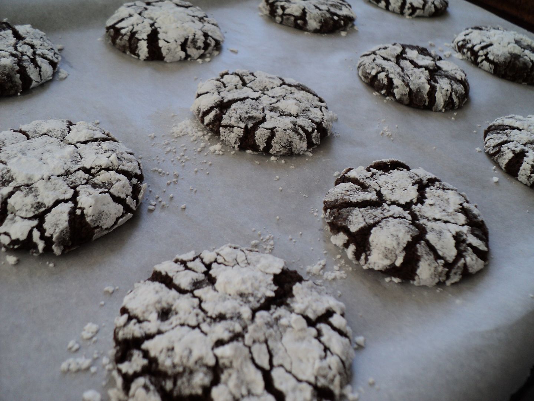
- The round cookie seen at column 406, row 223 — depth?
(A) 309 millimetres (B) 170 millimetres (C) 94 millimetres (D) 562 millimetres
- (B) 170 millimetres
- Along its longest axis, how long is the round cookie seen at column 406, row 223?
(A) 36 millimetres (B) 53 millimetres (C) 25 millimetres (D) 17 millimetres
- (B) 53 millimetres
